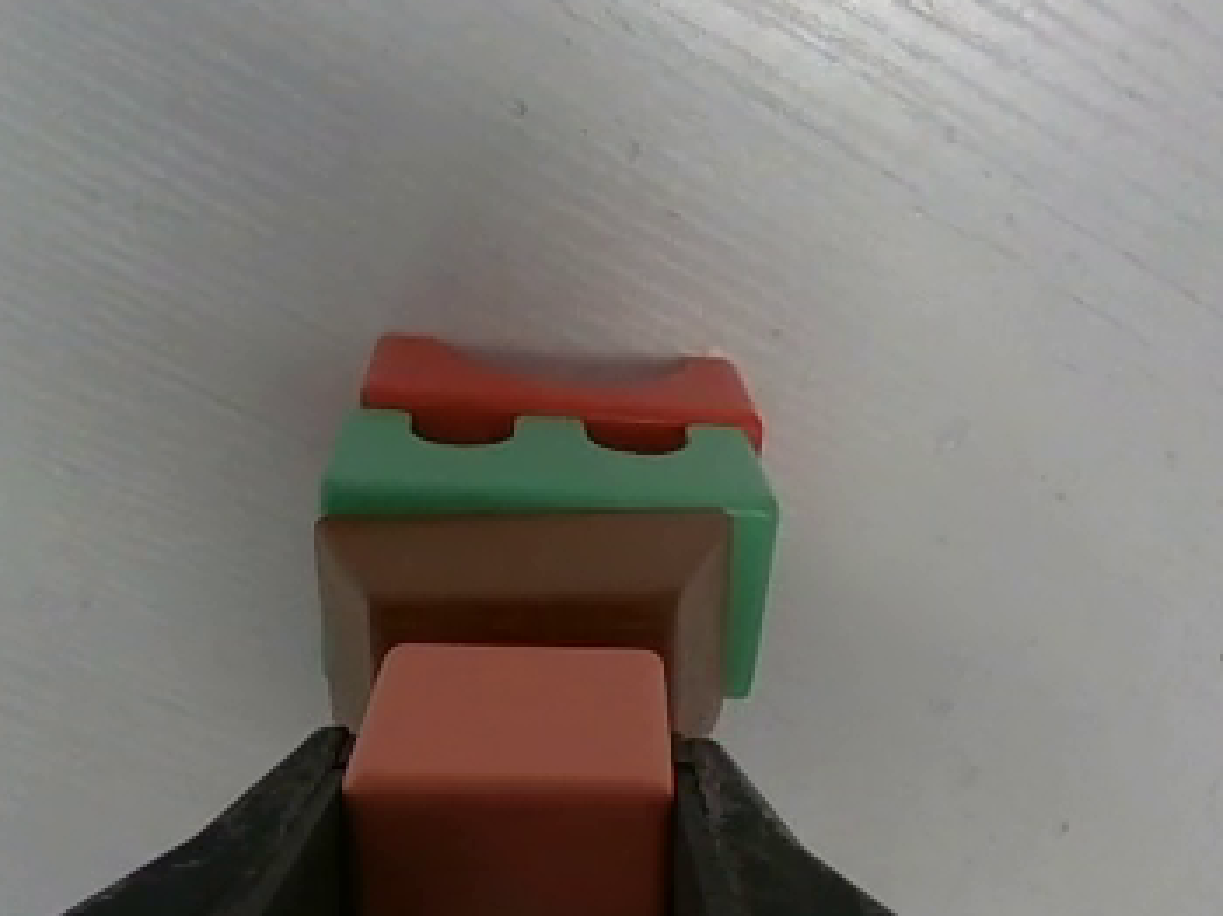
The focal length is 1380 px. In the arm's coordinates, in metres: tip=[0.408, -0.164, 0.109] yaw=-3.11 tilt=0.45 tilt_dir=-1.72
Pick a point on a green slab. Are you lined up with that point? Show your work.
Green slab: pixel (389, 473)
Where the gripper would land: (518, 765)
Gap right in the picture ~ -0.014 m
Gap up in the picture ~ 0.020 m
Picture right, in the arm's axes = (cos(yaw), sin(yaw)) = (cos(-3.11), sin(-3.11)) = (-1.000, -0.032)
Picture up, in the arm's axes = (-sin(yaw), cos(yaw)) = (0.032, -1.000)
Move = gap right * picture right + gap up * picture up = -0.014 * (-1.000, -0.032) + 0.020 * (0.032, -1.000) = (0.015, -0.020) m
Goal = tip + move = (0.408, -0.164) + (0.015, -0.020) = (0.423, -0.184) m
Length of the move = sqrt(0.015**2 + (-0.020)**2) = 0.025 m
Lined up (within 0.02 m)? 0.025 >= 0.02, so no
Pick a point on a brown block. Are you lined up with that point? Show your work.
Brown block: pixel (599, 578)
Where the gripper would land: (518, 765)
Gap right in the picture ~ 0.010 m
Gap up in the picture ~ 0.014 m
Picture right, in the arm's axes = (cos(yaw), sin(yaw)) = (cos(-3.11), sin(-3.11)) = (-1.000, -0.032)
Picture up, in the arm's axes = (-sin(yaw), cos(yaw)) = (0.032, -1.000)
Move = gap right * picture right + gap up * picture up = 0.010 * (-1.000, -0.032) + 0.014 * (0.032, -1.000) = (-0.010, -0.014) m
Goal = tip + move = (0.408, -0.164) + (-0.010, -0.014) = (0.398, -0.178) m
Length of the move = sqrt((-0.010)**2 + (-0.014)**2) = 0.017 m
Lined up (within 0.02 m)? 0.017 < 0.02, so yes
